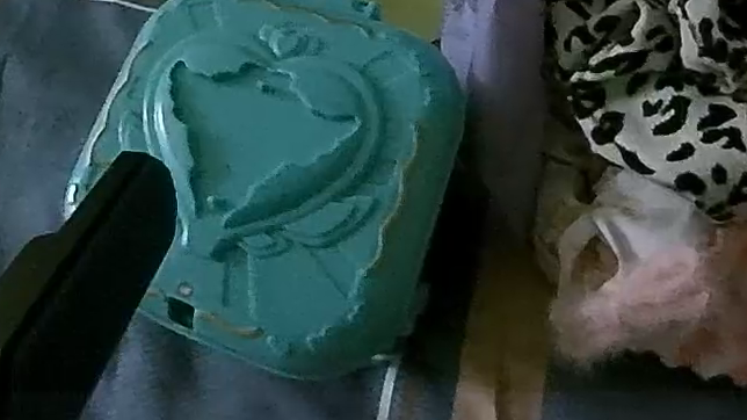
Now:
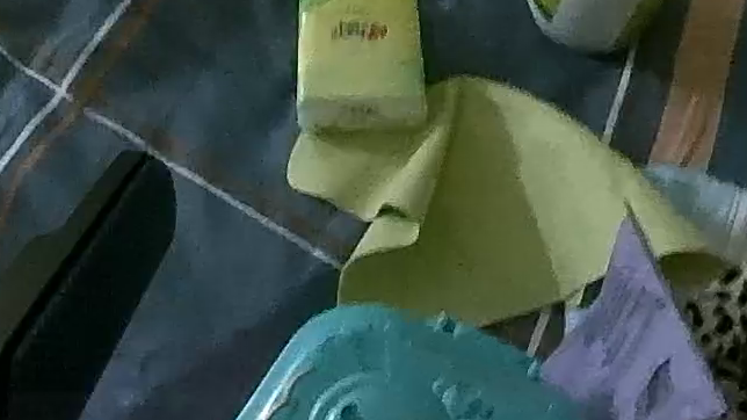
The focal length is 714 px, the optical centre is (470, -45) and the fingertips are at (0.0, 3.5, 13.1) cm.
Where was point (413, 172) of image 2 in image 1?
out of view
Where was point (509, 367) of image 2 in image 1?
[343, 9]
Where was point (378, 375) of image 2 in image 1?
[208, 32]
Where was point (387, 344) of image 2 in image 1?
[216, 3]
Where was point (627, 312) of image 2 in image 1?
out of view
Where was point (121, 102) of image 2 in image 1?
out of view
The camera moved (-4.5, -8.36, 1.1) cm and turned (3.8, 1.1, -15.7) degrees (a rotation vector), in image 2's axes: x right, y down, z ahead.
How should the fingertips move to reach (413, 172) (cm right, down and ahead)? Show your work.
In image 1: out of view, so can't triangulate
Estimated depth ≈ 22.7 cm
Right of the camera ≈ -1.9 cm
Down from the camera ≈ 7.1 cm
From the fingertips = (right, down, depth) − fingertips = (-1.9, 7.1, 22.7) − (0.0, 3.5, 13.1) = (-1.9, 3.6, 9.6) cm
Between the fingers? no
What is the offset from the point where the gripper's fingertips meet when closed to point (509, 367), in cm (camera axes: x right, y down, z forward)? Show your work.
In image 1: (343, 9)
Lens distortion: too large to triangulate
Estimated depth ≈ 14.8 cm
Right of the camera ≈ 0.9 cm
Down from the camera ≈ 9.7 cm
From the fingertips = (right, down, depth) − fingertips = (0.9, 9.7, 14.8) − (0.0, 3.5, 13.1) = (0.9, 6.2, 1.7) cm
Between the fingers? no
